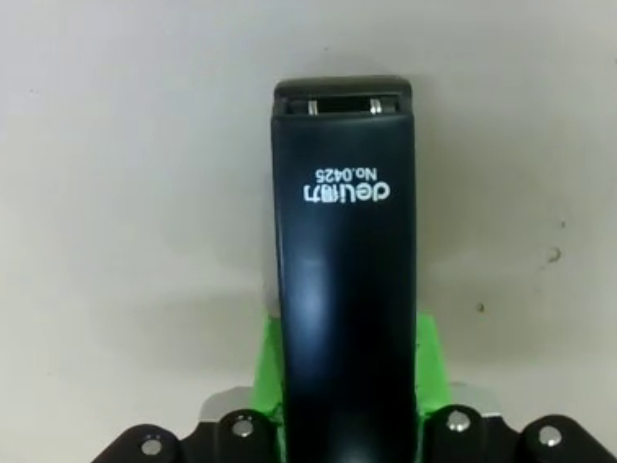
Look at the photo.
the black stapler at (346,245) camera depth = 11 cm
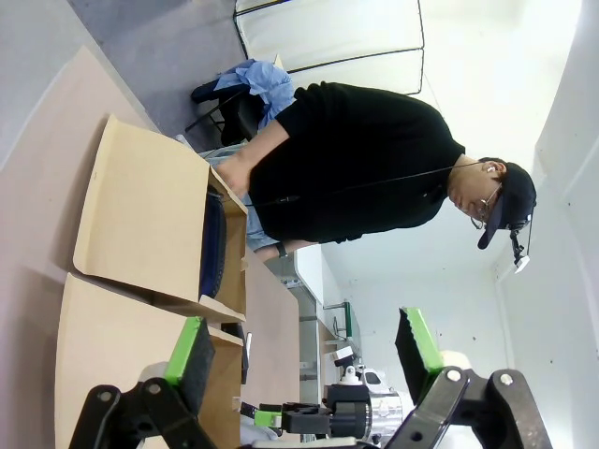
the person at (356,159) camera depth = 82 cm
